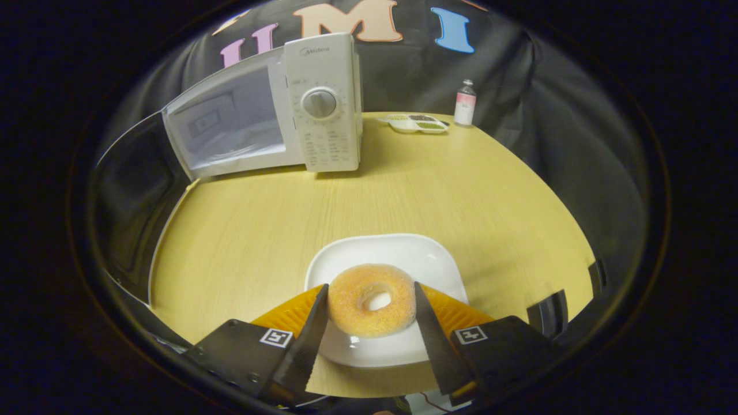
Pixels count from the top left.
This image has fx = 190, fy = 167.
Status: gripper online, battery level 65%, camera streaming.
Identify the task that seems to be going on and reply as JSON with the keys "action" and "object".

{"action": "grasping with the gripper", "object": "donut"}

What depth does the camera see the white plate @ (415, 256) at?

approx. 7.0 inches

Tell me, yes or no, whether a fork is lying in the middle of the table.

No, there isn't one.

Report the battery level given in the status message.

65%

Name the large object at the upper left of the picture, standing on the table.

A white microwave.

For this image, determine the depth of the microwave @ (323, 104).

approx. 7.2 inches

